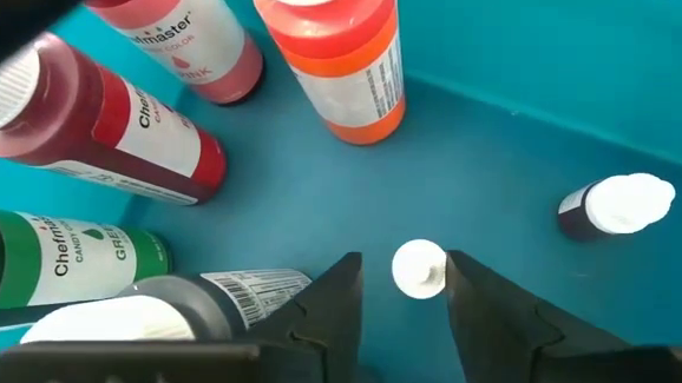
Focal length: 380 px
In the pointing direction, the distance still to close between the jaws and the white cap at (611,209) is fourteen millimetres.
According to the wrist camera, the white cap at (611,209) sits relative to the claw's center line at fourteen millimetres up.
To line up with the white cap at (611,209), the gripper must shift right.
From the viewpoint of this photo, the white-capped bottle at (418,271) is one hundred fourteen millimetres away.
In the plane perpendicular to the gripper's axis, the tool must move to align with the white-capped bottle at (418,271) by four millimetres right and three millimetres down.
